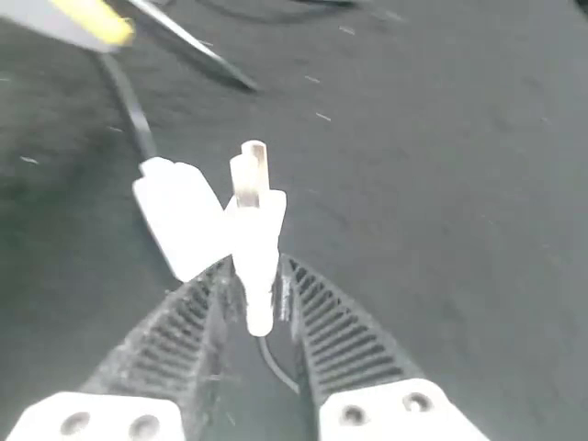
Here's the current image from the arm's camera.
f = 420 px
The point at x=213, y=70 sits 22.3 centimeters from the camera.
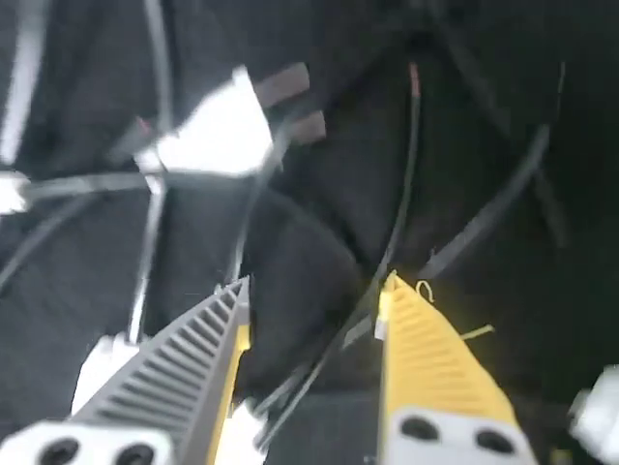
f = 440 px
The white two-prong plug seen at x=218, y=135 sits 12.7 centimeters from the camera.
